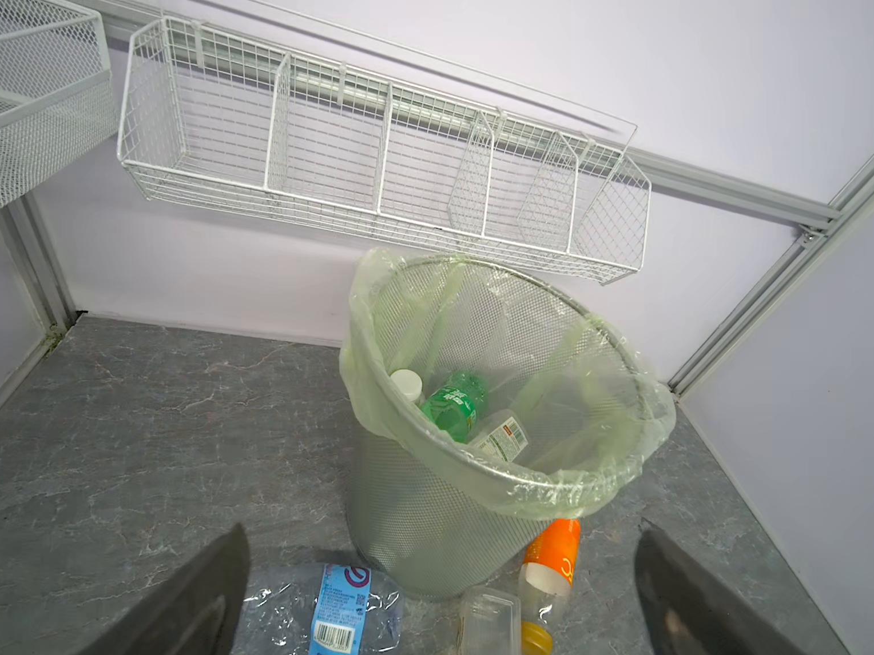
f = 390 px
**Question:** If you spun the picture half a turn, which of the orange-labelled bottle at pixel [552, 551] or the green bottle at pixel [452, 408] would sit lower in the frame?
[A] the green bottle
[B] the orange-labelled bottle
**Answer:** A

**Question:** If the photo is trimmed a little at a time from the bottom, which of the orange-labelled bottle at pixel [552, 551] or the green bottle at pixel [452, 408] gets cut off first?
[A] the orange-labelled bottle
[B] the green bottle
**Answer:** A

